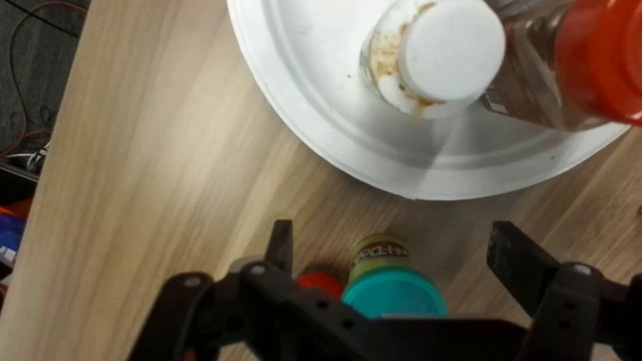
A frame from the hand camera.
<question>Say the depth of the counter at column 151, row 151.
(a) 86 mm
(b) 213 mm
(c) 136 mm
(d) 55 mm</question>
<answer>(b) 213 mm</answer>
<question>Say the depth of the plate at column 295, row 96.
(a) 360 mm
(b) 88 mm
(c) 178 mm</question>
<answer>(c) 178 mm</answer>
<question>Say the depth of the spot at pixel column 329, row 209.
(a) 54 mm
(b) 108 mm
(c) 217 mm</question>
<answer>(c) 217 mm</answer>
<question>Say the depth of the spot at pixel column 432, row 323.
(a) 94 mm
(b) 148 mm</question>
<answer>(a) 94 mm</answer>
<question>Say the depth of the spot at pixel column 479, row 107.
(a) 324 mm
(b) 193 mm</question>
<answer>(b) 193 mm</answer>
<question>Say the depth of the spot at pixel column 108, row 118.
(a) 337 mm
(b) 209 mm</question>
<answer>(b) 209 mm</answer>
